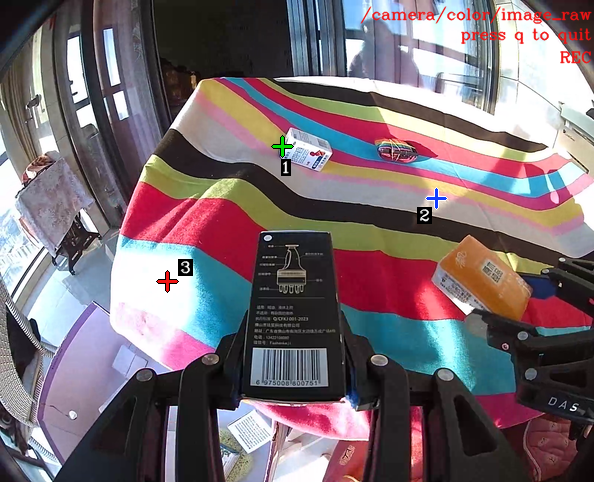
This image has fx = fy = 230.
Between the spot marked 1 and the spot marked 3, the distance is 10.3 inches.
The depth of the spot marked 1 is 12.6 inches.
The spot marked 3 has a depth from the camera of 6.2 inches.
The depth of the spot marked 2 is 11.3 inches.
